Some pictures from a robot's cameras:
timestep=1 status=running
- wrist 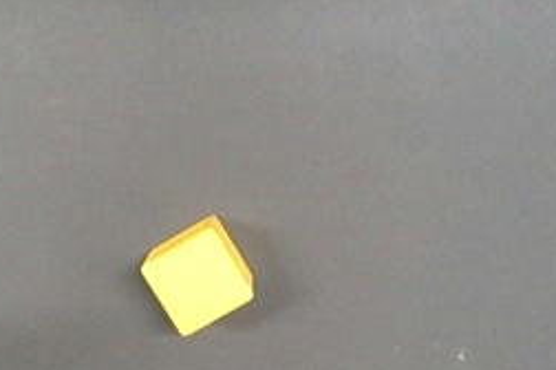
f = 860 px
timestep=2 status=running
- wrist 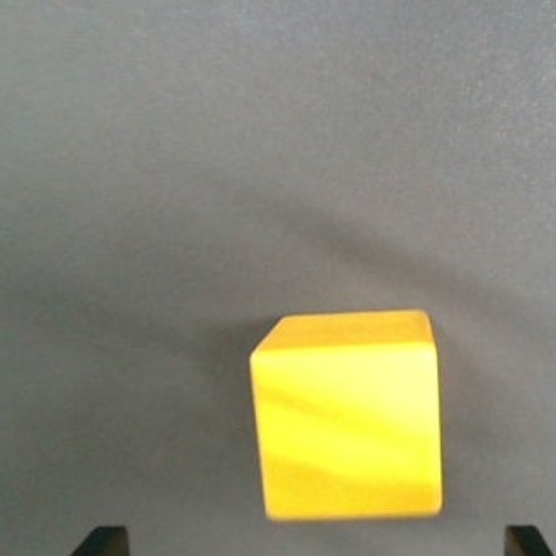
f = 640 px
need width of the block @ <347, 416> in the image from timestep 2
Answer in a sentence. It's about 5.2 cm across.
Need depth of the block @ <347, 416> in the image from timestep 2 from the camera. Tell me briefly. Close to 17.9 cm.
